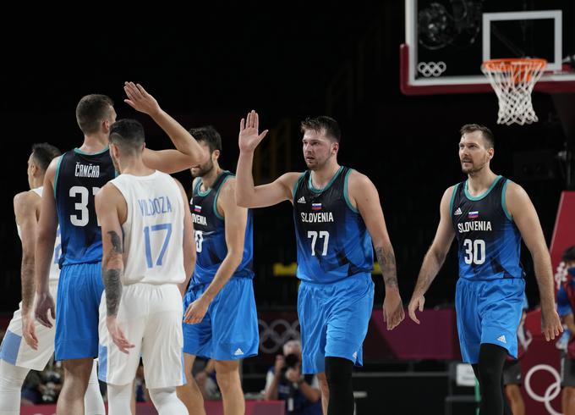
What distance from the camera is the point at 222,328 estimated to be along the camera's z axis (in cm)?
1532

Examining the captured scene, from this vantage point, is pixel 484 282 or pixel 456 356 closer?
pixel 484 282

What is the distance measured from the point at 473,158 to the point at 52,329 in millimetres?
3424

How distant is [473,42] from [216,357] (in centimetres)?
727

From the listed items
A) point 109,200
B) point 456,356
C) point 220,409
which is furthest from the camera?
point 456,356

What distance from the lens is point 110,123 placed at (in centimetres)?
1304

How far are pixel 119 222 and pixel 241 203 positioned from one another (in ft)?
9.47

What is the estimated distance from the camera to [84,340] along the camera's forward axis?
12570 millimetres

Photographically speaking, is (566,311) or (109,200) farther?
(566,311)

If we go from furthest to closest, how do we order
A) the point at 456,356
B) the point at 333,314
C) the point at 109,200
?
the point at 456,356
the point at 333,314
the point at 109,200

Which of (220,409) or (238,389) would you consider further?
(220,409)

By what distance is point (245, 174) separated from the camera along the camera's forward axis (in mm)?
14156

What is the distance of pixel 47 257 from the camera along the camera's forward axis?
12977 mm

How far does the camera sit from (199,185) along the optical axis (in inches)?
633

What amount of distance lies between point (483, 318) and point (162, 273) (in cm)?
314

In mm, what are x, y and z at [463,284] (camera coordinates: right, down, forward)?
(1320, 579, 14359)

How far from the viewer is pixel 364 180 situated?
1377 cm

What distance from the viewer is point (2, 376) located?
14.4 metres

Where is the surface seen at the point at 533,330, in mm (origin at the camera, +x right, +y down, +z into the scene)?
(2782, 1393, 21719)

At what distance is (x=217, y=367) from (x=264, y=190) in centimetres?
168

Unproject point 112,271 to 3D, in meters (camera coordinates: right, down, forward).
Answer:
(-1.03, 0.38, 11.36)

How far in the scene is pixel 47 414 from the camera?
18.6m

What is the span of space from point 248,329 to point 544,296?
2718 mm
